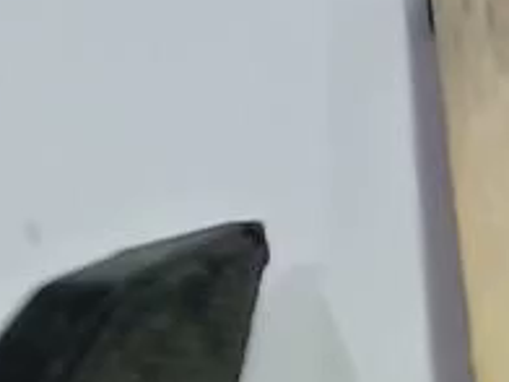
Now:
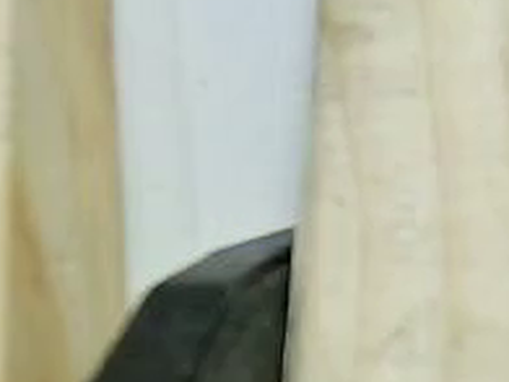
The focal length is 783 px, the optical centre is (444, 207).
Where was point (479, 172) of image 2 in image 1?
out of view
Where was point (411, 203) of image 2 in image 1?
out of view
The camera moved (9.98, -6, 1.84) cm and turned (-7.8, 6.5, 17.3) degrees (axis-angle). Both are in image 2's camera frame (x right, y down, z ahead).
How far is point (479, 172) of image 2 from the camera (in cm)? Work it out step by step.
In image 1: out of view, so can't triangulate
Depth by eye ~ 8.1 cm
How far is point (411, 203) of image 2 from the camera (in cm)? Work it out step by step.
In image 1: out of view, so can't triangulate
Depth by eye ~ 8.1 cm
